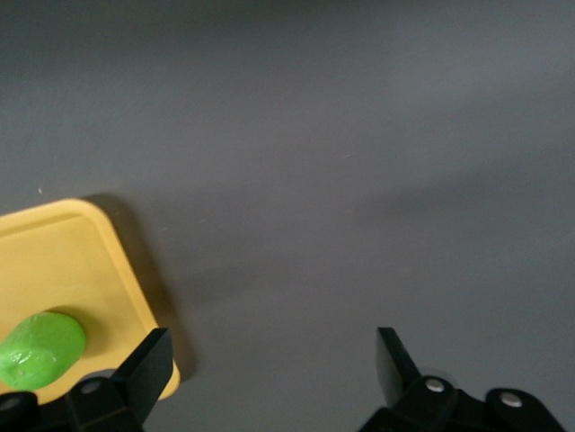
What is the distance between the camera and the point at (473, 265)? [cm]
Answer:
43.1 centimetres
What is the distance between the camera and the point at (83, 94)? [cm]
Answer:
34.5 centimetres
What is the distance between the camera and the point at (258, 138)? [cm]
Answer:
36.9 centimetres
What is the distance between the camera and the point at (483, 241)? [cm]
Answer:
42.2 centimetres
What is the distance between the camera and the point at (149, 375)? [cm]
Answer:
12.8 centimetres
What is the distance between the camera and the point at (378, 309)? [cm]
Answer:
44.1 centimetres
